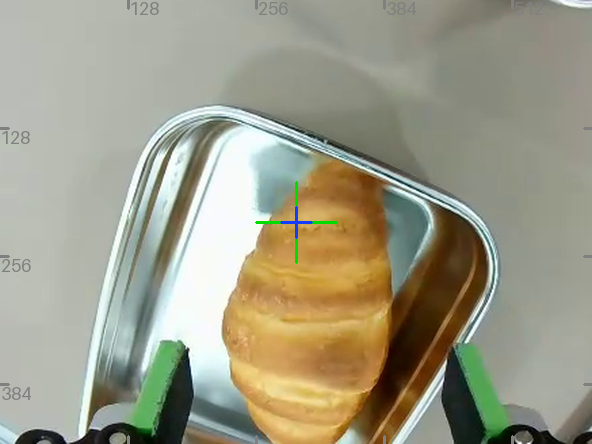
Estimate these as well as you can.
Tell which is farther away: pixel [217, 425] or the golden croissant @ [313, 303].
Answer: pixel [217, 425]
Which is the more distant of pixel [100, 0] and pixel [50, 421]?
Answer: pixel [50, 421]
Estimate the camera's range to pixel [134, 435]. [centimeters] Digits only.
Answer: 9.4
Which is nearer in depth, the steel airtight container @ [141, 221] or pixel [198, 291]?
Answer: steel airtight container @ [141, 221]
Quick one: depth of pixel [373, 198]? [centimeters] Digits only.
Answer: 18.5
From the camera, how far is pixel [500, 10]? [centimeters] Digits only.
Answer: 17.5
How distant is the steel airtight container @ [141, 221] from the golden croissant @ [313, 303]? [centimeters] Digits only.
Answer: 7.0
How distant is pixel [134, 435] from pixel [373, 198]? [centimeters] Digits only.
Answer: 12.4
